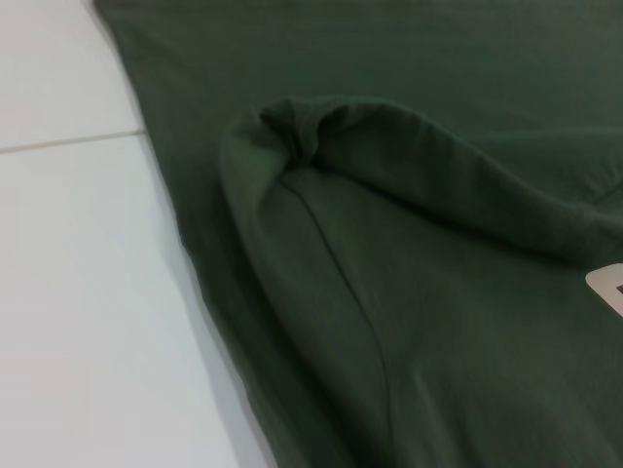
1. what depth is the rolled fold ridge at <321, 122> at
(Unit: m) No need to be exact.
The rolled fold ridge at <321, 122> appears at a camera distance of 0.26 metres.
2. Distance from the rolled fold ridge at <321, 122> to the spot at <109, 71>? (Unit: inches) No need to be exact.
In the real scene, the spot at <109, 71> and the rolled fold ridge at <321, 122> are separated by 6 inches, point to point.
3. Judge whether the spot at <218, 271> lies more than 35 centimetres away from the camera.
no
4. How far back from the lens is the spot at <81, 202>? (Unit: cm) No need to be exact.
In this image, the depth of the spot at <81, 202> is roughly 27 centimetres.
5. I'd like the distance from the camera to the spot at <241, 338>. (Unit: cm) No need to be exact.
The z-distance from the camera to the spot at <241, 338> is 23 centimetres.
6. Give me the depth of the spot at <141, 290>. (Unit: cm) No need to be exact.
The spot at <141, 290> appears at a camera distance of 24 centimetres.
